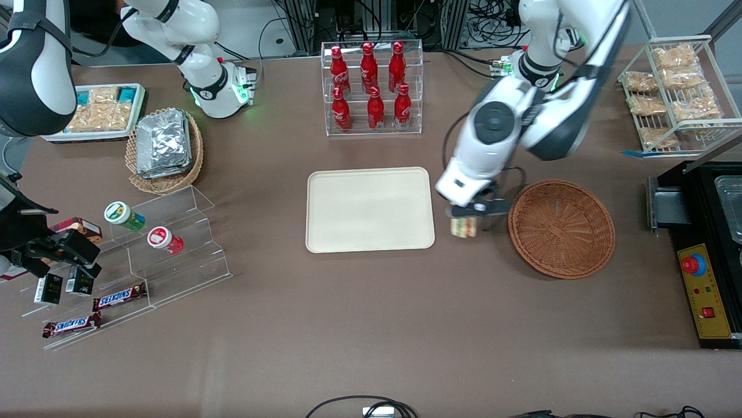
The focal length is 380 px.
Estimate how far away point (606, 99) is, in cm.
125.8
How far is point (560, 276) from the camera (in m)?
1.008
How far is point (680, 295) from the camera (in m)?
1.010
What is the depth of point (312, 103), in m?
1.310
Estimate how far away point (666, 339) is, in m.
0.973
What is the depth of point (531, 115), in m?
0.613
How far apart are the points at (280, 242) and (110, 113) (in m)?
0.722
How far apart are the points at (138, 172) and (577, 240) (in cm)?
128.9
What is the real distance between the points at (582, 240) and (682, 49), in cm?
63.0
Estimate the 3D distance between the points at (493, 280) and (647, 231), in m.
0.466
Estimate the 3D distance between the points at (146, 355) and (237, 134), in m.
0.704
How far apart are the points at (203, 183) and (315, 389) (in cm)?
71.0
